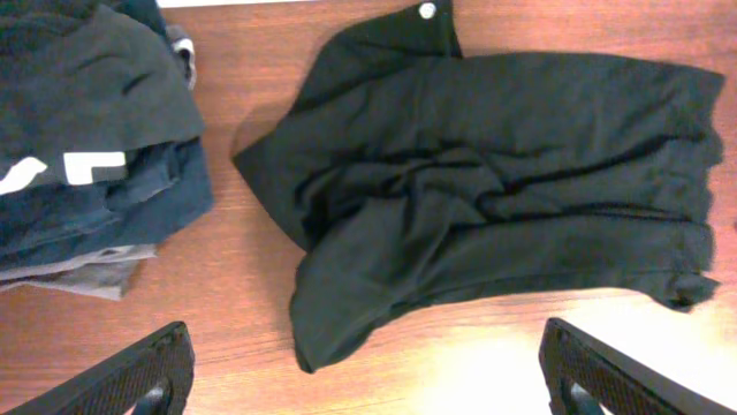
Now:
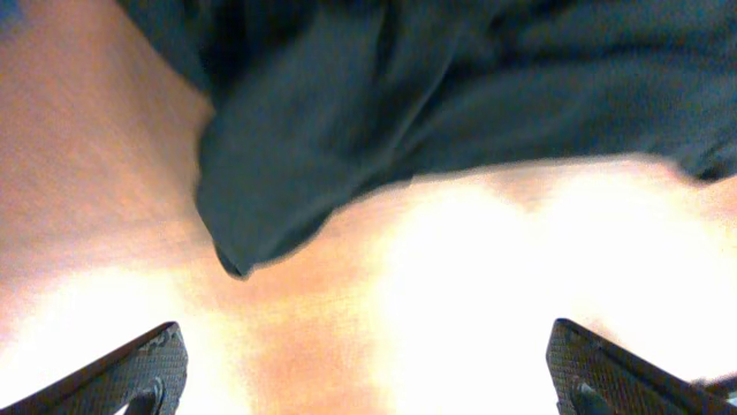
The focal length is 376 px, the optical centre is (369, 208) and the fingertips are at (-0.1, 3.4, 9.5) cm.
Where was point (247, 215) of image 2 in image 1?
[319, 323]
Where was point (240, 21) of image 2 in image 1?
[325, 207]
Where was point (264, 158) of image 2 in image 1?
[335, 283]
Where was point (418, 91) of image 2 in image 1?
[430, 242]
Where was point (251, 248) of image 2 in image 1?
[320, 348]
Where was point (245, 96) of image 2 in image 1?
[327, 246]
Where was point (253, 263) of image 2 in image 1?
[320, 360]
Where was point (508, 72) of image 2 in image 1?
[490, 229]
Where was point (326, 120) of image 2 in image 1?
[372, 260]
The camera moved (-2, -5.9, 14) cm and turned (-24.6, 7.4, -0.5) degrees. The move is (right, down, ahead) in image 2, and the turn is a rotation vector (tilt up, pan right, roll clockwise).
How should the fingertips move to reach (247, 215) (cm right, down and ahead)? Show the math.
Match in image 1: (319, 323)
Lens distortion: small
With the camera's turn undone = (319, 323) rotated by (24.6, -7.4, 0.5) degrees = (270, 158)
Disparity in y = 158 - 215 = -57 px
Pixels from centre = 158 - 208 = -50 px
Depth = (focal length × move down - pixels from centre × move ahead) / disparity = (376 × (-5.9) - (-50) × 14) / (-57) = (-2218.4 - (-700)) / (-57) = -1518.4 / (-57) = 26.6 cm
Right of the camera = (x - centre x) × depth / focal length = (247 - 369) × 26.6 / 376 = -8.6 cm
Down from the camera = (y - centre y) × depth / focal length = (215 - 208) × 26.6 / 376 = 0.5 cm
From the fingertips = (right, down, depth) - fingertips = (-8.6, 0.5, 26.6) - (-0.1, 3.4, 9.5) = (-8.5, -2.9, 17.1) cm
Between the fingers? no
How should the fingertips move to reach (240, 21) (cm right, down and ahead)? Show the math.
Match in image 1: (325, 207)
Lens distortion: small
With the camera's turn undone = (325, 207) rotated by (24.6, -7.4, 0.5) degrees = (267, 31)
Disparity in x = 267 - 240 = 27 px
Pixels from centre = 267 - 369 = -102 px
Depth = (focal length × move right - pixels from centre × move ahead) / disparity = (376 × (-2) - (-102) × 14) / 27 = (-752 - (-1428)) / 27 = 676 / 27 = 25.0 cm
Right of the camera ≈ -8.8 cm
Down from the camera ≈ -12.5 cm
From the fingertips = (right, down, depth) - fingertips = (-8.8, -12.5, 25.0) - (-0.1, 3.4, 9.5) = (-8.7, -15.9, 15.5) cm
Between the fingers? no
